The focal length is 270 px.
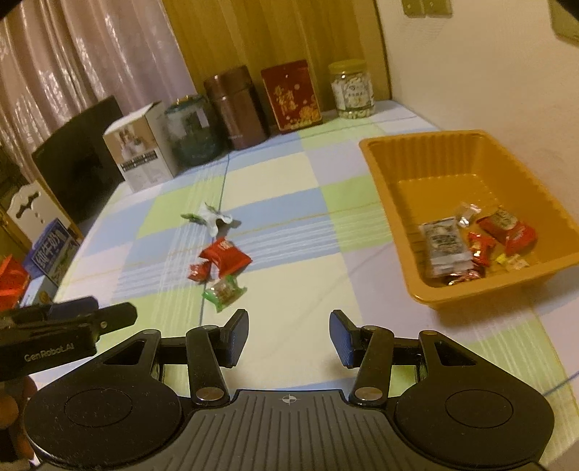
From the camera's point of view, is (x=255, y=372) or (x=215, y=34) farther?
(x=215, y=34)

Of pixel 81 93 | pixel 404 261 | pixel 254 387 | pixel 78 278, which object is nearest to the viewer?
pixel 404 261

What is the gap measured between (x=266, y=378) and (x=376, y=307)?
121 mm

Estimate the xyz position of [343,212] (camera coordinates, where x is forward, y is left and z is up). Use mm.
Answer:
(353, -75, 51)

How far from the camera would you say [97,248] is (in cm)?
48.0

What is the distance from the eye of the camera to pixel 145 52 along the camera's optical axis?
40.91 inches

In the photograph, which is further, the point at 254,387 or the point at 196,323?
the point at 196,323

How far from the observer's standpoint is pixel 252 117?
1.856 feet

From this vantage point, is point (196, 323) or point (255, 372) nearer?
point (255, 372)

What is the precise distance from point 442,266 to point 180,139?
23.42 inches

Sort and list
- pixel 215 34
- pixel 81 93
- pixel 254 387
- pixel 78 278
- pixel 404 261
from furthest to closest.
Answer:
1. pixel 81 93
2. pixel 215 34
3. pixel 78 278
4. pixel 254 387
5. pixel 404 261

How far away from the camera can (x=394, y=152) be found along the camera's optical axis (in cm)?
34.4

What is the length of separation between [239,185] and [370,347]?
17.61 inches

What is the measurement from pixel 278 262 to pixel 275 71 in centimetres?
43.3

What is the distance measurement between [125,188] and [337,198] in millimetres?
622

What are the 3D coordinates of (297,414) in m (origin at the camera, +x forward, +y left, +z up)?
(0.051, -0.002, -0.036)

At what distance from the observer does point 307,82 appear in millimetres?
518

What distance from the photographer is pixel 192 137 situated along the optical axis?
1.847 feet

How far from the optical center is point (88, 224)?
871 millimetres

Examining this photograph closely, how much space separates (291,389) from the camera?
21.0 centimetres

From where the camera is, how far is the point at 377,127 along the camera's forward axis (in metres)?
0.519

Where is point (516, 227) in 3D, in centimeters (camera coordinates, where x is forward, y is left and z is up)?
(21.4, -24.6, 2.5)

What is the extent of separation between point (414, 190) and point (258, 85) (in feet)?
1.553
